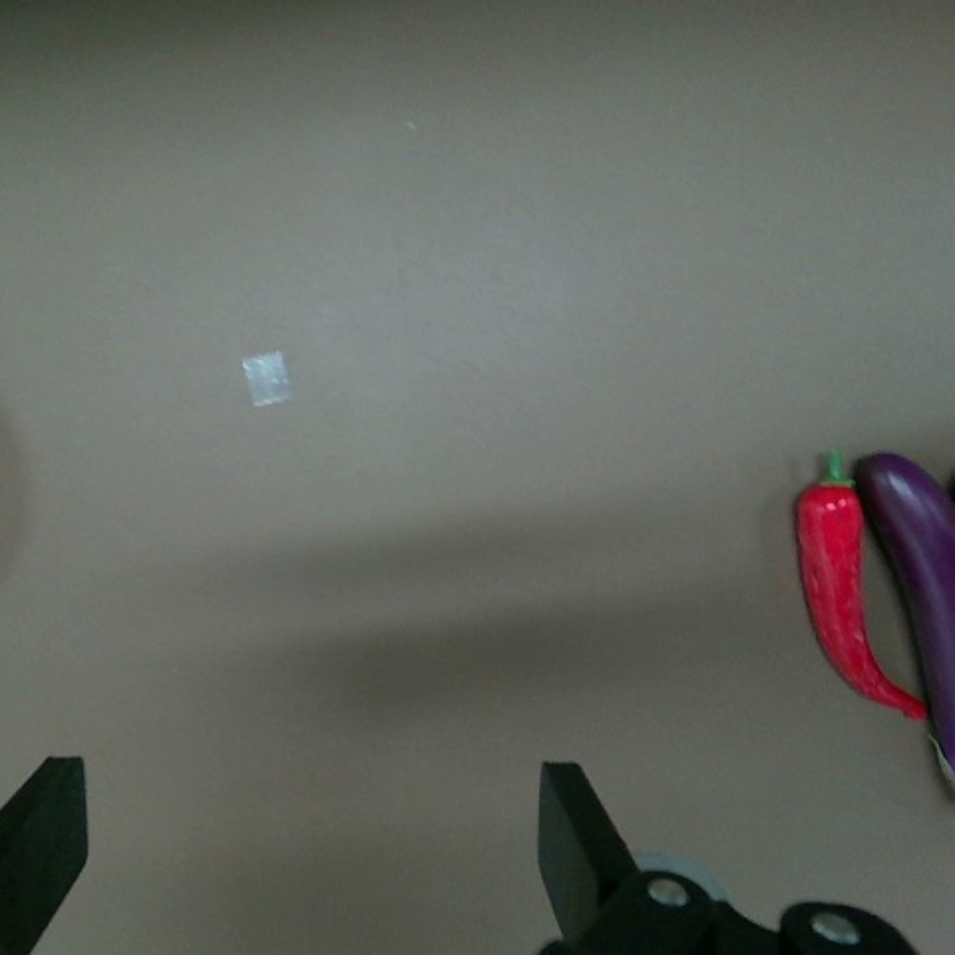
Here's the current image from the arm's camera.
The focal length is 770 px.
If each half of the frame held a separate inventory, which half's inventory, right or left, would be missing the red chili pepper at pixel x=828, y=512? -> left
If you push the eggplant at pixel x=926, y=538 sideways from its left side, as seen from the camera, does it move away from the gripper or toward the gripper? -> away from the gripper
Would telling the robot to swing its gripper rightward in the camera frame send it toward it or away from it, with respect to the red chili pepper at pixel x=828, y=512? -> toward it
